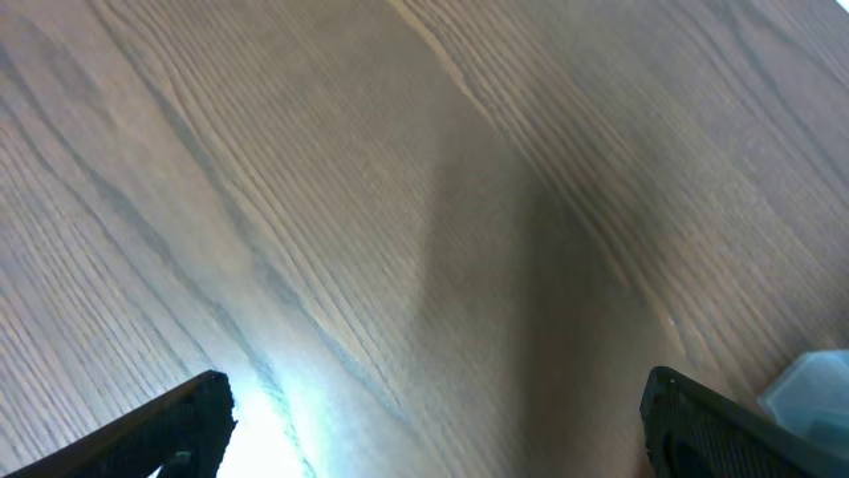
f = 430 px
[request] Where does the container at (811, 389) sit laterally compared with the fingertips? Use a full sentence.
[reply] With respect to the gripper tips, the lateral displacement of the container at (811, 389) is 28.3 centimetres to the right.
[request] How far should I advance the hand so its fingertips are level with the container at (811, 389)? Use a full sentence.
[reply] Measured along the approach axis, the fingertips are short of the container at (811, 389) by 16.3 centimetres.
